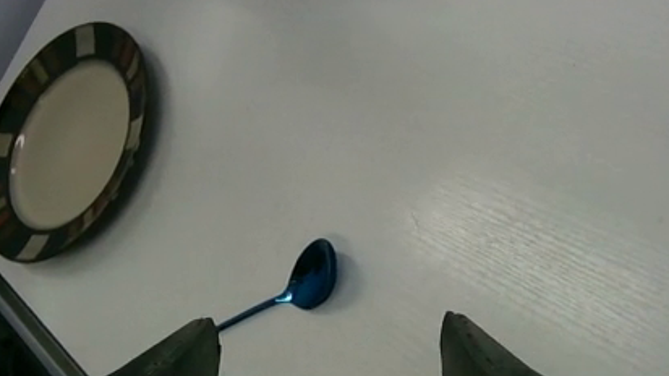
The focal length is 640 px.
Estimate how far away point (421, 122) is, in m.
0.397
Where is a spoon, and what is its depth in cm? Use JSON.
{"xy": [313, 274], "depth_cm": 39.2}
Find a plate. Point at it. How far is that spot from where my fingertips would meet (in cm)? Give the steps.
Where the fingertips would meet: pixel (328, 329), depth ≈ 14.9 cm
Plate: pixel (62, 151), depth ≈ 57.9 cm
Ahead = object depth - fingertip depth = 57.9 - 14.9 = 43.0 cm
Right of the fingertips ≈ -25.7 cm
Down from the fingertips ≈ -10.5 cm
Distance = sqrt(ahead^2 + right^2 + down^2) = sqrt(43.0^2 + (-25.7)^2 + (-10.5)^2) = 51.2 cm
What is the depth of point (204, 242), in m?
0.466
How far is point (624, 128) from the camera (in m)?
0.333
